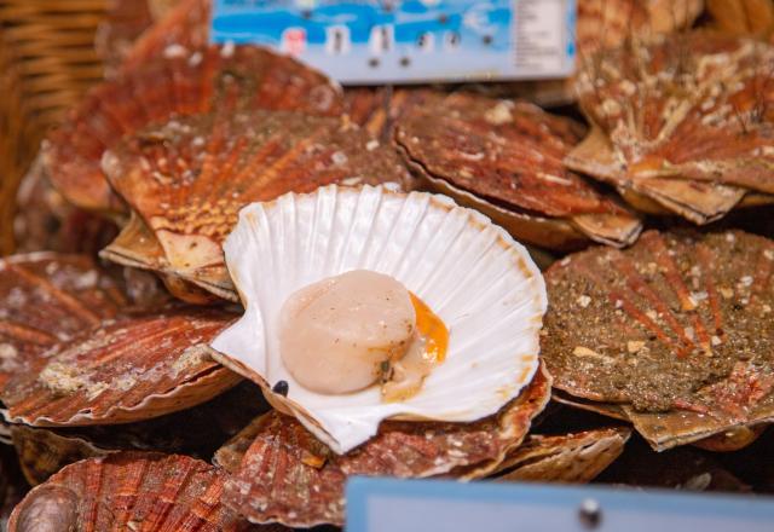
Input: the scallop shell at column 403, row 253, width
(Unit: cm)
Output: 11.7 cm.
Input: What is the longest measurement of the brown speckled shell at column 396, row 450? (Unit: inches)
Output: 4.4 in.
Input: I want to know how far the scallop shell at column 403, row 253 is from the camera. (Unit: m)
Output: 0.508 m.
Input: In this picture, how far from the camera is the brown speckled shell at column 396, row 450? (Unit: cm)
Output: 45.3 cm.
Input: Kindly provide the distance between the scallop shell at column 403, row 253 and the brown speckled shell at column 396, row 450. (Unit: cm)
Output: 8.7 cm.
